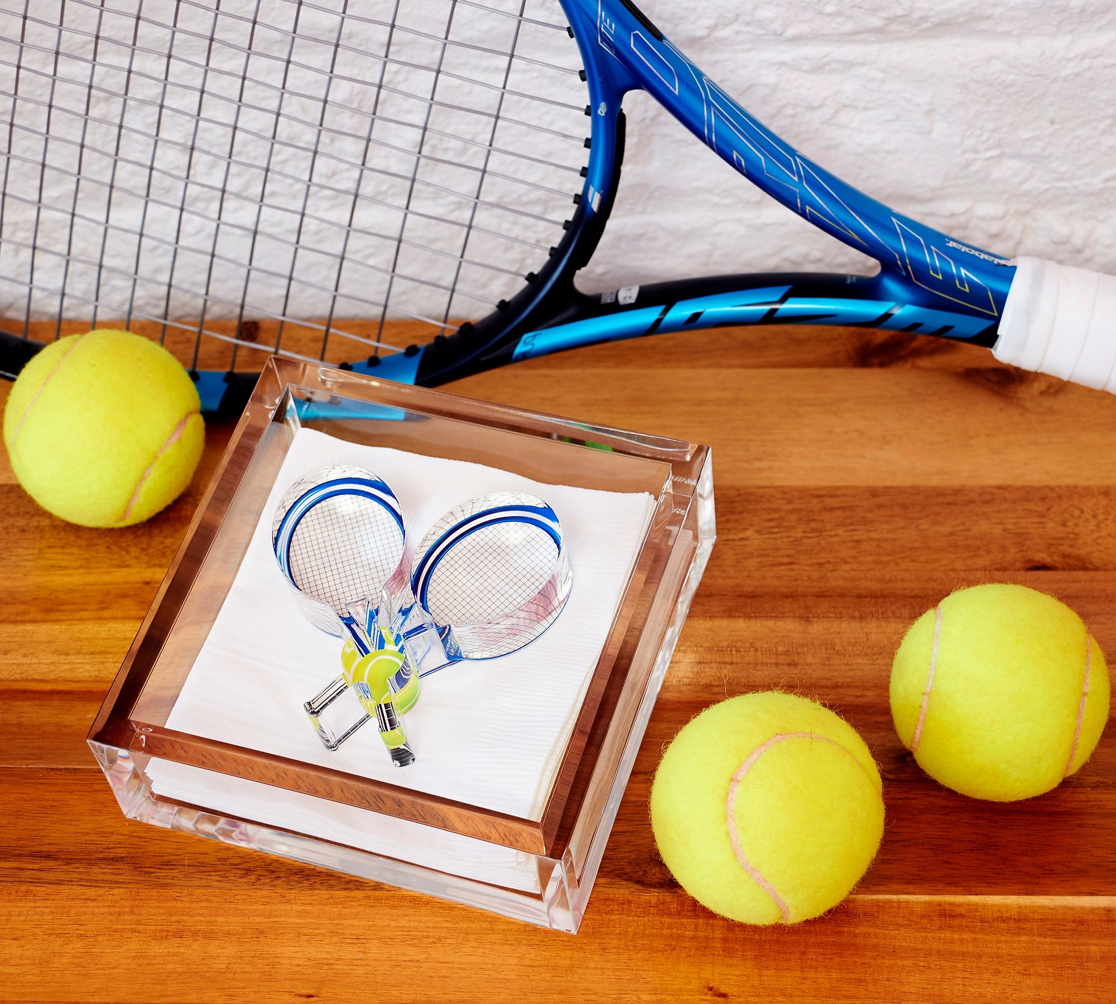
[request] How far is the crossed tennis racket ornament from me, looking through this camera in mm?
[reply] The crossed tennis racket ornament appears at a camera distance of 489 millimetres.
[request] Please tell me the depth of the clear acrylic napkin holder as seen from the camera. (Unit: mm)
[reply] The clear acrylic napkin holder lies at roughly 476 millimetres from the camera.
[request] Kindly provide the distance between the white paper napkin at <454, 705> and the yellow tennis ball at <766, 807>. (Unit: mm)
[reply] The white paper napkin at <454, 705> and the yellow tennis ball at <766, 807> sit about 101 millimetres from each other.
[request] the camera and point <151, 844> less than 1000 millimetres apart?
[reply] yes
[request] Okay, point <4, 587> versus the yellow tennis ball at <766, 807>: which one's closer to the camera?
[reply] Of the two, point <4, 587> and the yellow tennis ball at <766, 807>, the one nearest the camera is the yellow tennis ball at <766, 807>.
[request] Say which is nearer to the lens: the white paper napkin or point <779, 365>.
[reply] Between the white paper napkin and point <779, 365>, the lens is nearest to the white paper napkin.
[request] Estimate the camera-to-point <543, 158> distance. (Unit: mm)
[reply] In this image, the depth of point <543, 158> is roughly 584 millimetres.
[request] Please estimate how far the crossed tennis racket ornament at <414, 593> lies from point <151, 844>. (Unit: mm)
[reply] The actual distance between the crossed tennis racket ornament at <414, 593> and point <151, 844> is close to 112 millimetres.
